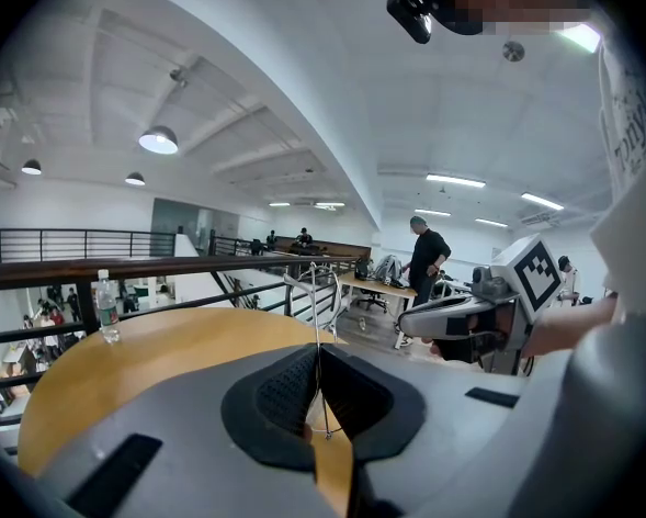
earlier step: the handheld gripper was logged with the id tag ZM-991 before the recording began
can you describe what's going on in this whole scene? it's a wide-angle view of a big white indoor space with hanging lamps, railings and a lower level with people on the left. in front, dark gripper jaws are around a thin wire-like object over a rounded wooden tabletop with a plastic bottle on it. a person in dark clothes stands by a desk further back, and another gripper with a black and white marker is on the right.
Work out how far pixel 445,148 is from the person at 425,256. In meters, please. Leave out the unit. 2.87
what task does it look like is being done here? it looks like a thin, wire-like object is being handled with the grippers.
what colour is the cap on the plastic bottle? white
Along the viewing direction, how far away is pixel 350,296 in meters? Leave out the unit. 3.06
What distance separates pixel 279,151 from pixel 350,296 in meters? Leave out the unit. 4.08
What's the depth of the person at 425,256 in this frame in meters? Leave out the unit. 2.03
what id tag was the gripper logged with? ZM-991
